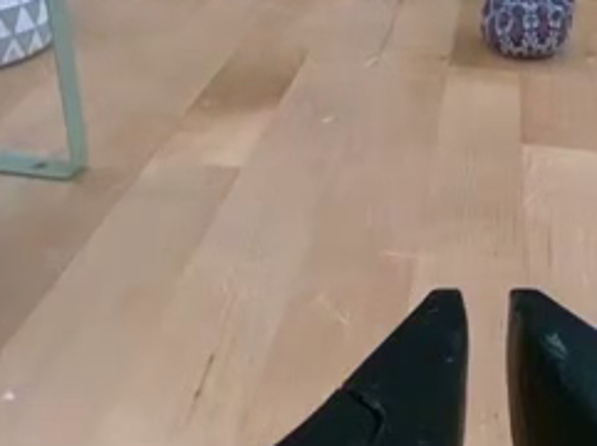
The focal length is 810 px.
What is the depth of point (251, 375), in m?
0.291
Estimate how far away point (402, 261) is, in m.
0.355
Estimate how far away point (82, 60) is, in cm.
51.7
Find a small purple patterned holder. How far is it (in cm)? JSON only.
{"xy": [528, 13], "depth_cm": 52.6}
